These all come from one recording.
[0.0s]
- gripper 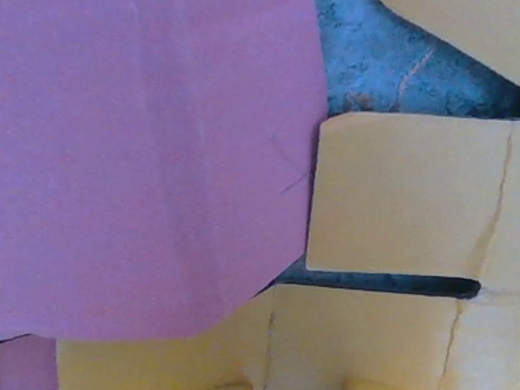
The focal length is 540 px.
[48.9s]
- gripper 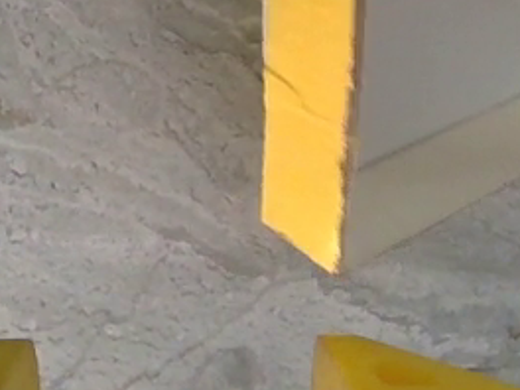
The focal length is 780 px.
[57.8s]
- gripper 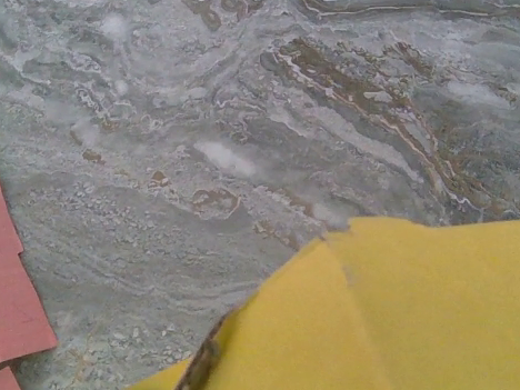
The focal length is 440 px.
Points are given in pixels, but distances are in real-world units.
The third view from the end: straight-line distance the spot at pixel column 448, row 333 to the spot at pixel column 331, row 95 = 1.7 in
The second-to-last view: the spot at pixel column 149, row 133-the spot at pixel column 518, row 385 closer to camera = The spot at pixel column 149, row 133
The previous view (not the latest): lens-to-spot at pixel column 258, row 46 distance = 9.7 in
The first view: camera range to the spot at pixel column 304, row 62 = 2.7 in
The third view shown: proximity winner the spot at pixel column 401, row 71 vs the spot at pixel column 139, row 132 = The spot at pixel column 139, row 132
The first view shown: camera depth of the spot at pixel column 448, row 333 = 3.4 in
